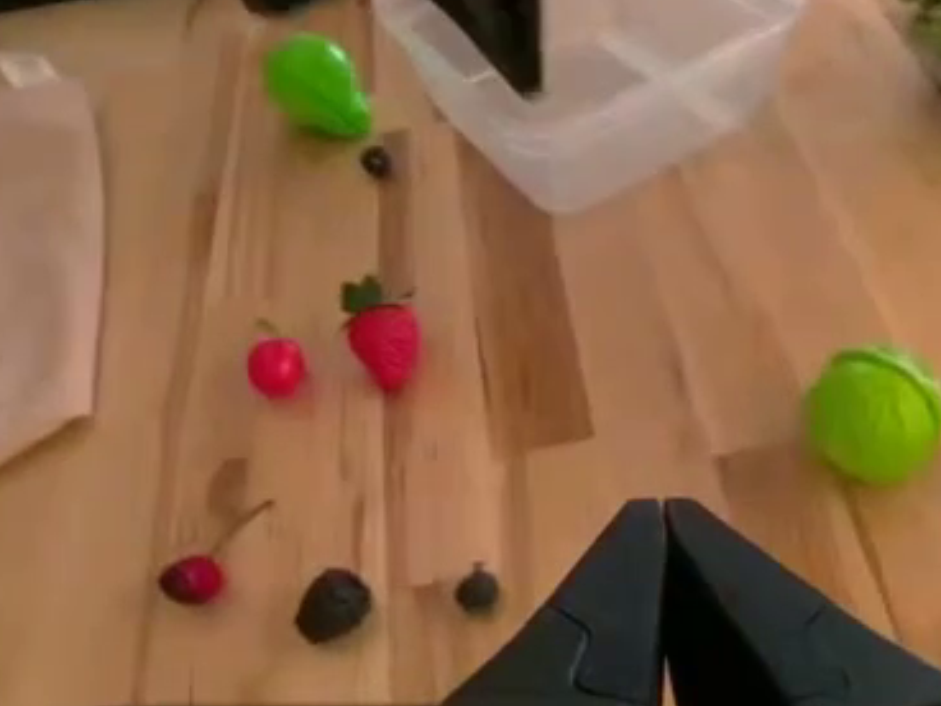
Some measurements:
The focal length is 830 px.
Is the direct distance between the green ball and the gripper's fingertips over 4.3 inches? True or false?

true

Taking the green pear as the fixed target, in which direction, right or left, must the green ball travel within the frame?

left

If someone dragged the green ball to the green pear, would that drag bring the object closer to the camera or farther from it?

farther

